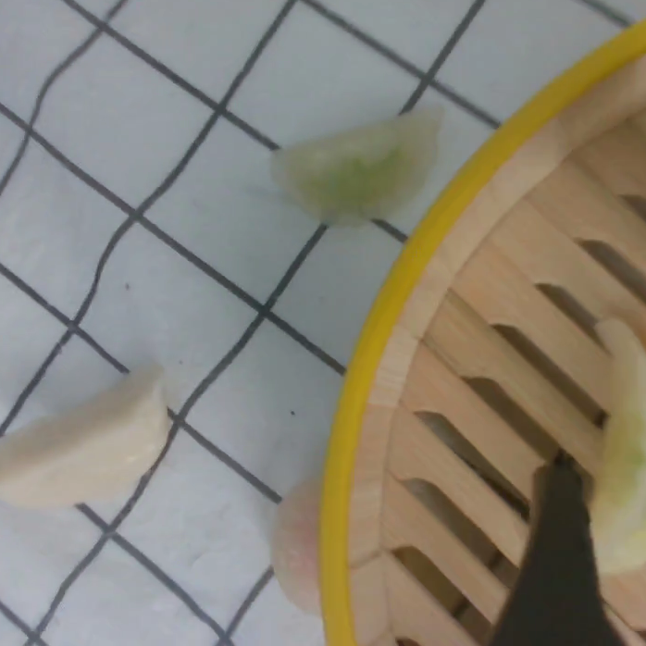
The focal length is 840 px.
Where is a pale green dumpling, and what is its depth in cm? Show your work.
Location: (354, 172)
Edge pixels: (291, 195), (436, 153)
Size in the image = √((436 − 291)² + (195 − 153)²) = 151 px
True size ≈ 4.3 cm
Depth = focal length × true size / size in the image = 840 × 4.3 / 151 = 23.9 cm
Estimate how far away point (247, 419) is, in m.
0.244
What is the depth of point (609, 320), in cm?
18.9
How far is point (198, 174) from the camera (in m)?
0.253
